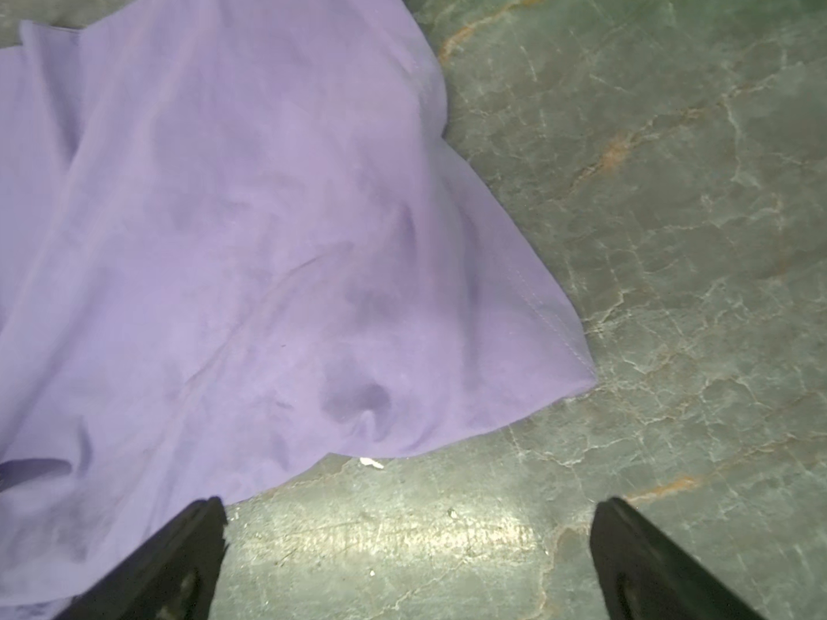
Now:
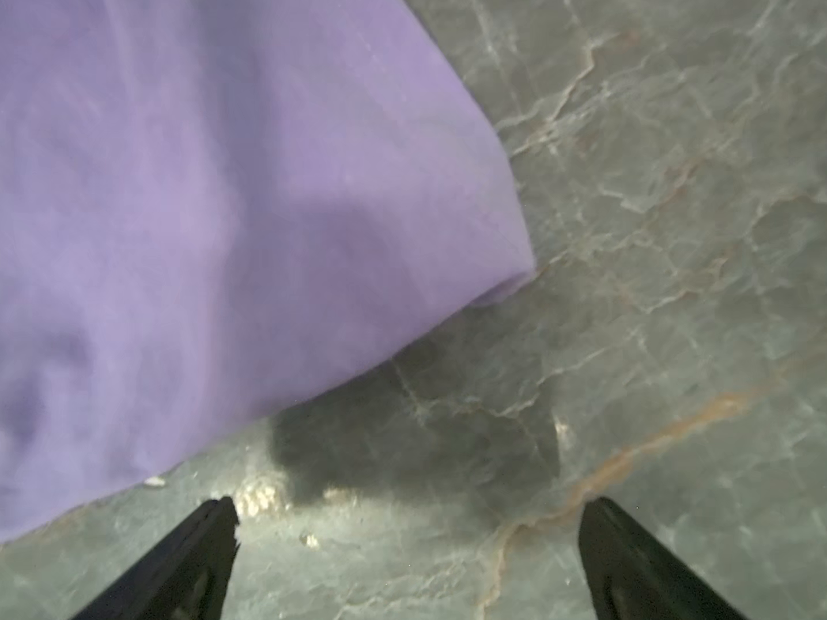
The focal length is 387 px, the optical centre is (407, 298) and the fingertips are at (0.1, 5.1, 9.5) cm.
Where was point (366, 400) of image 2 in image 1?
[493, 443]
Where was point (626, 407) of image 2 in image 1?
[631, 473]
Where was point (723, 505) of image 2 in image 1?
[684, 540]
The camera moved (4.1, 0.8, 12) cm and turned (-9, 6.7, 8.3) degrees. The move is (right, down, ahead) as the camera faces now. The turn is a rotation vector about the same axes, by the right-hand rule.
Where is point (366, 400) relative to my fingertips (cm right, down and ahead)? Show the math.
Match in image 1: (493, 443)
Lens distortion: small
Corrected for the turn = (493, 443) rotated by (9, -6.7, -8.3) degrees = (458, 365)
Disparity in x = 458 − 366 = 92 px
Pixels from centre = 458 − 407 = 51 px
Depth = (focal length × move right − pixels from centre × move ahead) ÷ disparity = (387 × 4.1 − 51 × 12) ÷ 92 = (1586.7 − 612) ÷ 92 = 974.7 ÷ 92 = 10.6 cm
Right of the camera ≈ -1.1 cm
Down from the camera ≈ 2.6 cm
Offset = (right, down, depth) − fingertips = (-1.1, 2.6, 10.6) − (0.1, 5.1, 9.5) = (-1.2, -2.5, 1.1) cm
Would closing now pinch that exact spot? no
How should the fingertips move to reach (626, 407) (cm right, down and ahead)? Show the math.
Match in image 1: (631, 473)
Lens distortion: small
Corrected for the turn = (631, 473) rotated by (9, -6.7, -8.3) degrees = (581, 370)
Disparity in x = 581 − 626 = -45 px
Pixels from centre = 581 − 407 = 174 px
Depth = (focal length × move right − pixels from centre × move ahead) ÷ disparity = (387 × 4.1 − 174 × 12) ÷ (-45) = (1586.7 − 2088) ÷ (-45) = -501.3 ÷ (-45) = 11.1 cm
Right of the camera ≈ 6.3 cm
Down from the camera ≈ 2.9 cm
Offset = (right, down, depth) − fingertips = (6.3, 2.9, 11.1) − (0.1, 5.1, 9.5) = (6.2, -2.2, 1.6) cm
Would closing now pinch that exact spot? no
